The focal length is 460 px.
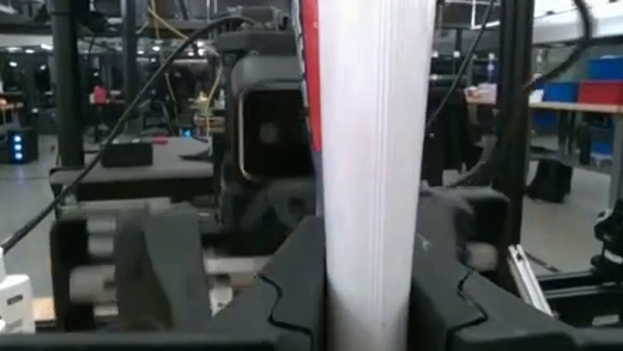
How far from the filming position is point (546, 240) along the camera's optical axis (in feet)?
11.111

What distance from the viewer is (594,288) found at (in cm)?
71.5

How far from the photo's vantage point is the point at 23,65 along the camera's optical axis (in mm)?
4805

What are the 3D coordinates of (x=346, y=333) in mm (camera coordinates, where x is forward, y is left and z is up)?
(77, -6, -26)

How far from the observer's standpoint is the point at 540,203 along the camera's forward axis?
4307 mm

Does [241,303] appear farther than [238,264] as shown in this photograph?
No

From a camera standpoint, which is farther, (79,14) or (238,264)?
(79,14)

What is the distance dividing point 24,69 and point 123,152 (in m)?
4.816

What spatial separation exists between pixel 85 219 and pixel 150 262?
0.131ft

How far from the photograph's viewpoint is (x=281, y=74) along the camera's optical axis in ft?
0.626

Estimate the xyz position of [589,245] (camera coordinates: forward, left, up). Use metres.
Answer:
(3.274, -1.967, -0.496)

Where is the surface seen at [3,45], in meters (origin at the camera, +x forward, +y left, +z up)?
(4.717, 3.302, 1.388)

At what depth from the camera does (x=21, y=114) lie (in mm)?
4916

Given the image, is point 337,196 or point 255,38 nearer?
point 337,196

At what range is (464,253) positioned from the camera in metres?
0.193

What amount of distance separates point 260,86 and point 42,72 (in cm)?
568.1

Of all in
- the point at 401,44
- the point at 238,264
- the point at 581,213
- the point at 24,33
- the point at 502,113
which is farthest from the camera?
the point at 24,33

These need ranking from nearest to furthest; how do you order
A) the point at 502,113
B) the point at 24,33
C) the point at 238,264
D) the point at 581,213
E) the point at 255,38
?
the point at 238,264, the point at 255,38, the point at 502,113, the point at 581,213, the point at 24,33

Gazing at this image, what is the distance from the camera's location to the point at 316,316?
6.6 cm

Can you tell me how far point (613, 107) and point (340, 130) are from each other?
3.924 metres

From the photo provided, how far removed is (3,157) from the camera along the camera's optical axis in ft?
16.367
